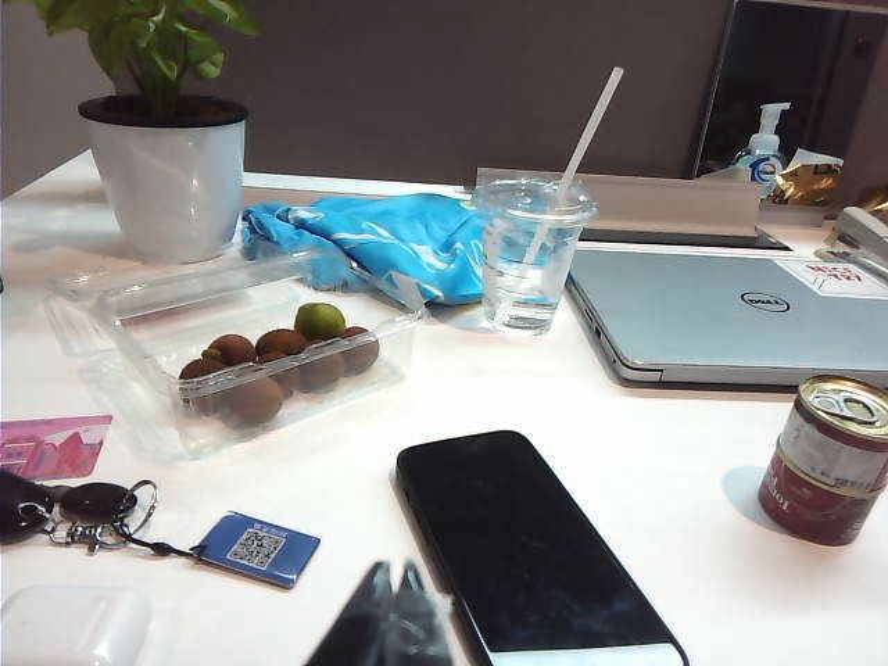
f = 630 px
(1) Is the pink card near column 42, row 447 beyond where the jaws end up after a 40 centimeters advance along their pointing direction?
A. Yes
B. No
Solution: B
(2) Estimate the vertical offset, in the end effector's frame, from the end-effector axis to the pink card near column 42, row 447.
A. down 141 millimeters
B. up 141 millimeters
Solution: A
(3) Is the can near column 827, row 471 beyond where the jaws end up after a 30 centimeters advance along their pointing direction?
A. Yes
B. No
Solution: B
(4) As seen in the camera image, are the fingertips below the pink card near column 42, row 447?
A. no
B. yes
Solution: B
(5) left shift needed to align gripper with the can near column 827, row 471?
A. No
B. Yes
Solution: A
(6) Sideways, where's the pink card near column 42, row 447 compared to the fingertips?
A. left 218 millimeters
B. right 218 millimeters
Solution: A
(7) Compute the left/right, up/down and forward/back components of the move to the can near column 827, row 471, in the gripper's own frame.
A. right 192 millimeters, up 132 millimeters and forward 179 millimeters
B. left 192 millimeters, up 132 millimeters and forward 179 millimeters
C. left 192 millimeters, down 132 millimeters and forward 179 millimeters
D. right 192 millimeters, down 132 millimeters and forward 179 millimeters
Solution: D
